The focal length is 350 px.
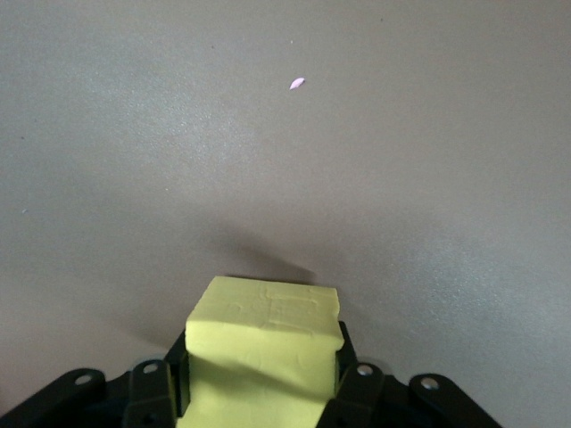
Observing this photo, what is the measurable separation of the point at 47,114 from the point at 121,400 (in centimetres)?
16.3

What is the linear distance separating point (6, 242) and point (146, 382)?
0.495ft

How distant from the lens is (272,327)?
135mm

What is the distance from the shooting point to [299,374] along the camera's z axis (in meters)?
0.132

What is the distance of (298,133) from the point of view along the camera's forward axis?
0.634 ft

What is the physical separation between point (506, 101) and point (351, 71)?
0.296ft

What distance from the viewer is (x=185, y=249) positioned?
0.198 meters

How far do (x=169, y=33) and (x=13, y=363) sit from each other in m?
0.210

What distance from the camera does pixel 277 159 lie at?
19.4cm

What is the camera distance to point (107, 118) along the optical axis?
0.190m

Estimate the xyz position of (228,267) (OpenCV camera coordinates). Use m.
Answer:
(-0.034, 0.029, 0.199)

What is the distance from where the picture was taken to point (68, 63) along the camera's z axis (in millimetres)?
187

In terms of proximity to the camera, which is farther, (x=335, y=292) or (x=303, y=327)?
(x=335, y=292)

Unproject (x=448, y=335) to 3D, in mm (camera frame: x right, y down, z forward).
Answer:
(96, 71, 206)

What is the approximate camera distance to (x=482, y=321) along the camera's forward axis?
0.676 ft

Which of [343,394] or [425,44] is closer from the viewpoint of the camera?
[343,394]
